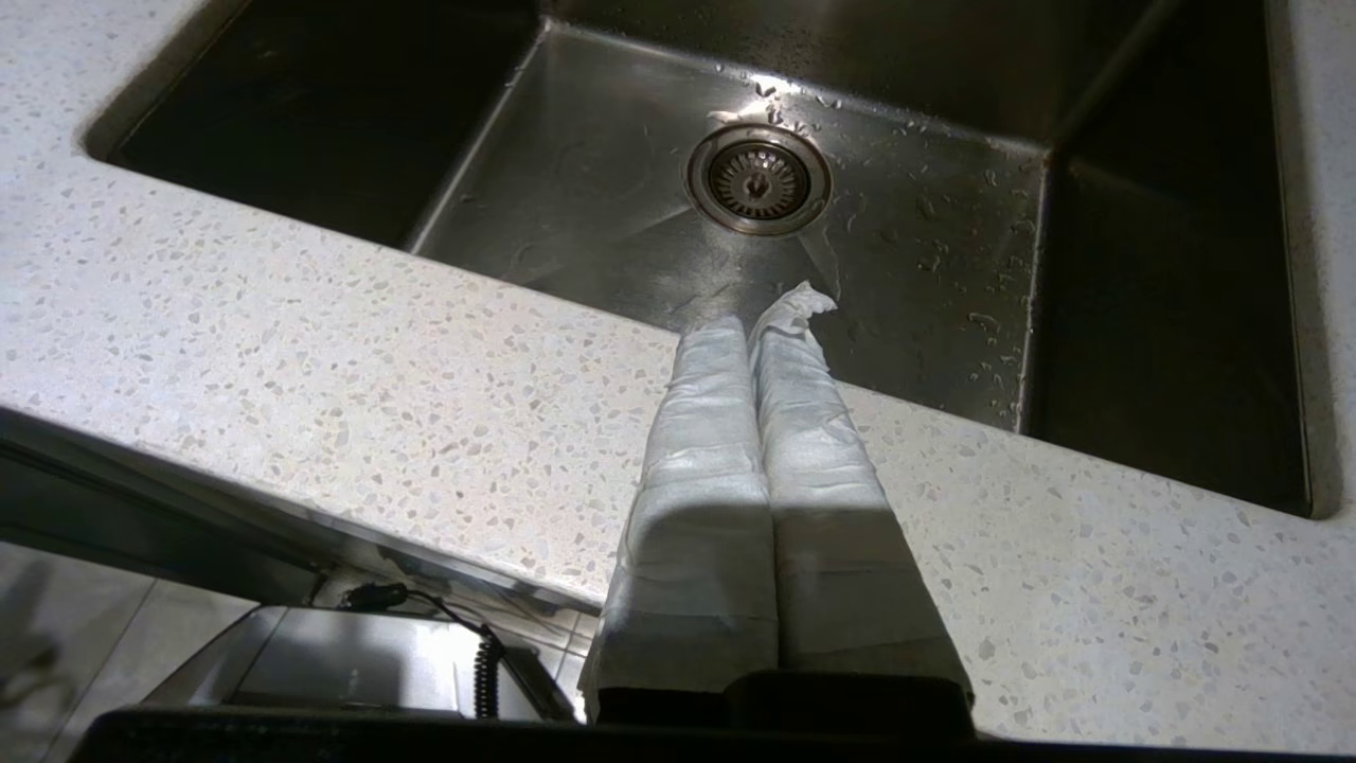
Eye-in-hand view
* **object width the round drain strainer at 755,167:** 5 in
* **estimated depth of the round drain strainer at 755,167:** 24 in
